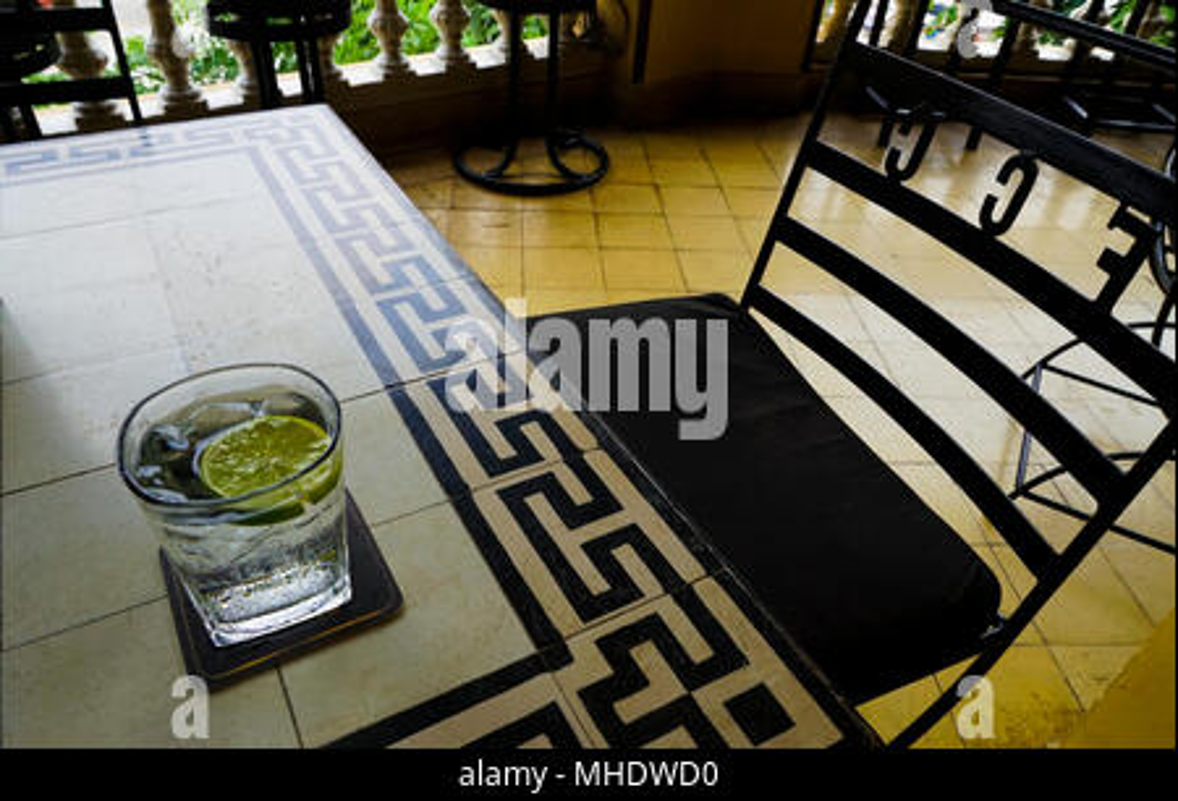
the lime slice in glass major axis length = 53 millimetres
the glass of water with lime grasp width = 77 millimetres
estimated depth of the glass of water with lime = 364 millimetres
